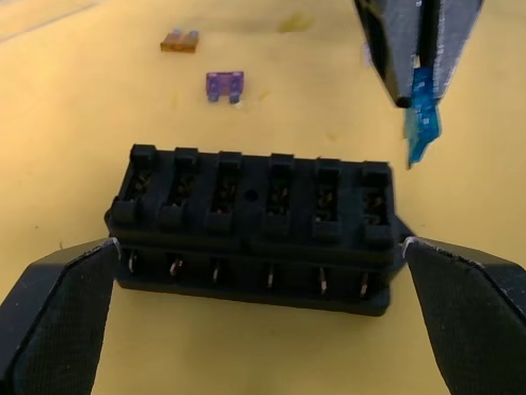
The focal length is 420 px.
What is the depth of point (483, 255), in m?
0.081
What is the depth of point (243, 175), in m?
0.141
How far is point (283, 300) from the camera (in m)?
0.142
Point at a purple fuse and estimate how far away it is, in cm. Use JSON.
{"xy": [225, 84], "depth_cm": 19.9}
